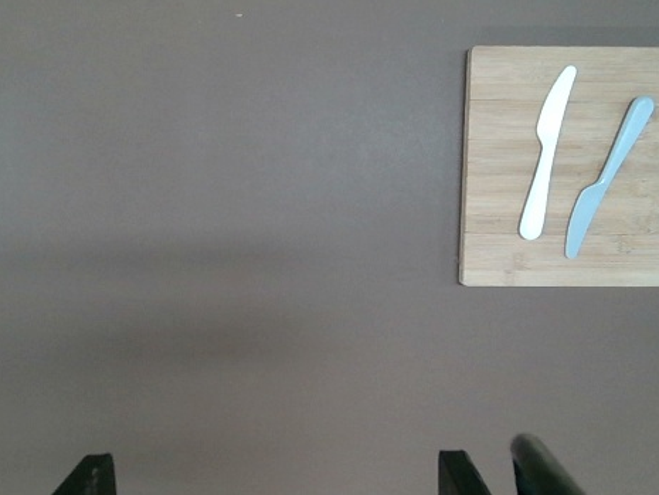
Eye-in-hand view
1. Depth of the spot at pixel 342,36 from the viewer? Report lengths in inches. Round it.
22 in.
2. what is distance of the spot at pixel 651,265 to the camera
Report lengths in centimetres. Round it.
57 cm.
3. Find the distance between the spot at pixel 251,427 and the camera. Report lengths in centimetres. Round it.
59 cm.
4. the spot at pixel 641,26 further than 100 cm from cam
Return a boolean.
False
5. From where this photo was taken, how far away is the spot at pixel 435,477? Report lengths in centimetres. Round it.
60 cm.
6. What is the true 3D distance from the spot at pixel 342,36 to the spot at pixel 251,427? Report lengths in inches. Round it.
16 in.
